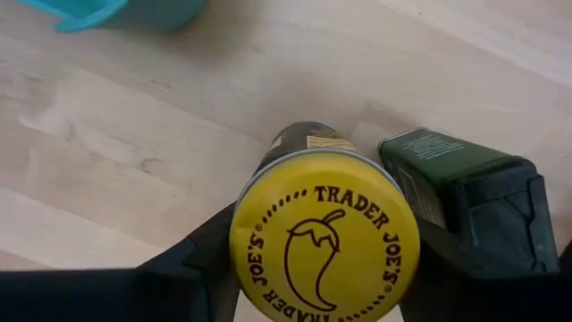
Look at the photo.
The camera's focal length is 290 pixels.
<question>how far is the dark green tin at <465, 182> off the gripper centerline, left or right? Use cm. Answer in JSON. Positive means right.</question>
<answer>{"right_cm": 4.8}</answer>
<question>Let me know the depth of the dark green tin at <465, 182>. Use cm. Answer in JSON.</question>
<answer>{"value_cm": 9.4}</answer>
